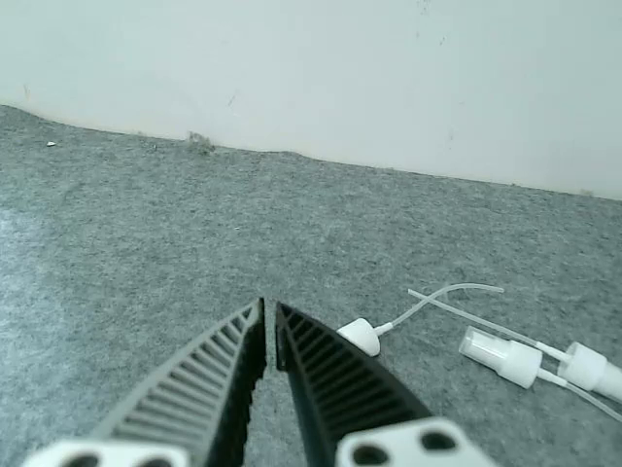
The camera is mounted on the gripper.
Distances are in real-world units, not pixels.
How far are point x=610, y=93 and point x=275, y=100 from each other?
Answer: 353 mm
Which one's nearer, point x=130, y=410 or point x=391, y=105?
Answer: Point x=130, y=410
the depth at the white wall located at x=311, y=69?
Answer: 491 mm
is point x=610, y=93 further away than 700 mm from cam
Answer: No
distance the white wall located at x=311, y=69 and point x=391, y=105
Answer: 99 mm
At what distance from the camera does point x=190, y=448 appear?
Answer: 75 mm
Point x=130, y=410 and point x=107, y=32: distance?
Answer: 522 mm
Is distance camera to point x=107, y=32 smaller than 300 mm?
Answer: No
